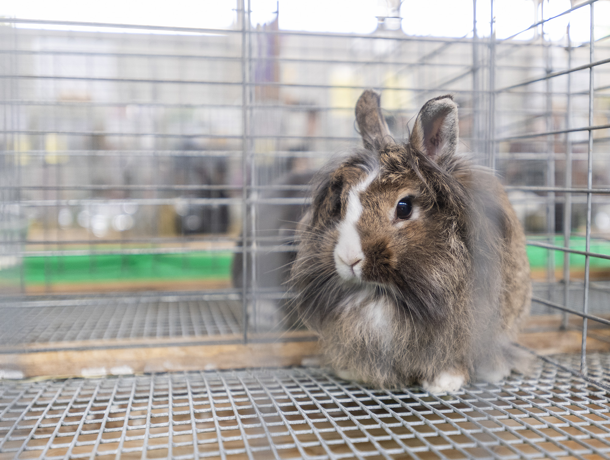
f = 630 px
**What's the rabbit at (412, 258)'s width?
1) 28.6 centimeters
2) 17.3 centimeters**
2

